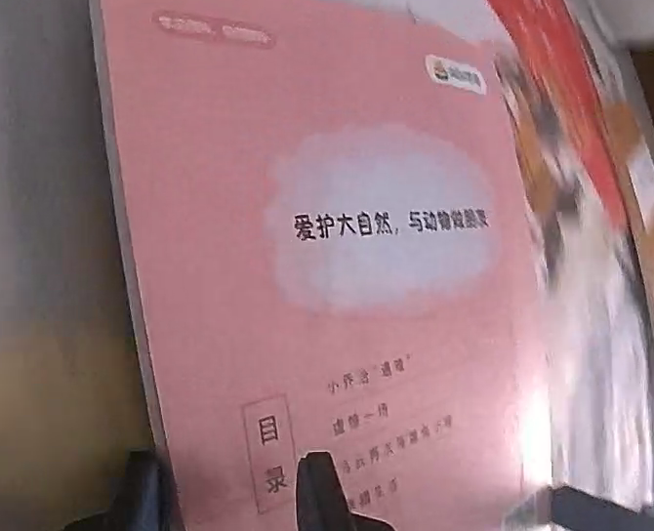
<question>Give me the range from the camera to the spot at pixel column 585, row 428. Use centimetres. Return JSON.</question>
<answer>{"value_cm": 27.0}</answer>
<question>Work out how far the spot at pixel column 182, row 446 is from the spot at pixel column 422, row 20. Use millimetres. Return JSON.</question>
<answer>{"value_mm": 173}</answer>
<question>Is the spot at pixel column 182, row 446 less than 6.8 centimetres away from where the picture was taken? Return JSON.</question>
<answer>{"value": false}</answer>
